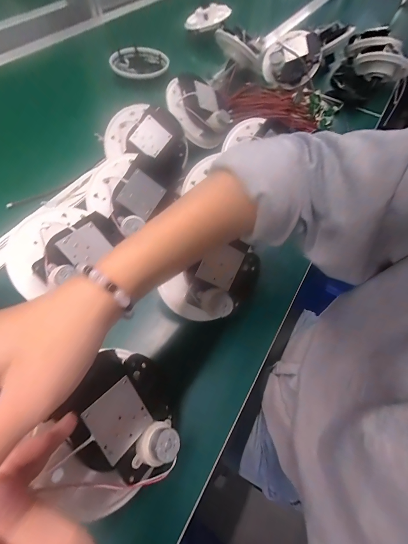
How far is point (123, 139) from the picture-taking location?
0.391m

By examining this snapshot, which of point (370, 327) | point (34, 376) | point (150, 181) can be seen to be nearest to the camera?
point (34, 376)

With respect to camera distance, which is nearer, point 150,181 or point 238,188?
point 238,188

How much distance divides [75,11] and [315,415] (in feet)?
3.779

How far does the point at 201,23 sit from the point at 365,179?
2.569 feet

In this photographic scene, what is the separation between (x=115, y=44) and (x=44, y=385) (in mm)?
1268

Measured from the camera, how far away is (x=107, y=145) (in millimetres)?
402

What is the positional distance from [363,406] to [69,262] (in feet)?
1.085

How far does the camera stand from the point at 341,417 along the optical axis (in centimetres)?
27.7

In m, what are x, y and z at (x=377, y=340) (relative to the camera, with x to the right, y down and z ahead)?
(0.178, 0.070, 0.265)

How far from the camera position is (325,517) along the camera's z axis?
0.797ft

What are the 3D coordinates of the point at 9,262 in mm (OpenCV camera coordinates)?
(-204, -10, 271)

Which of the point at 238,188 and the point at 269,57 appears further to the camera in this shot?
the point at 269,57

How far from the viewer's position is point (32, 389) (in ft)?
0.370

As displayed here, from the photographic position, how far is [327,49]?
60.9 cm

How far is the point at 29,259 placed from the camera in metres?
0.271

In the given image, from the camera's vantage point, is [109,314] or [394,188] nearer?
[109,314]

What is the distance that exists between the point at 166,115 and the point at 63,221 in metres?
0.220

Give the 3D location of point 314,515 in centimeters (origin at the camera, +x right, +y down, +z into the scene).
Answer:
(10.8, 23.9, 25.3)

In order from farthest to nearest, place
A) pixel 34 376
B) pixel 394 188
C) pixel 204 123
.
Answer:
pixel 204 123 → pixel 394 188 → pixel 34 376

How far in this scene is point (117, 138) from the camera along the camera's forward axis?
39.5 cm

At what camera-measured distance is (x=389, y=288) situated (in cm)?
22.6

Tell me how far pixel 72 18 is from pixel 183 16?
1.181 feet
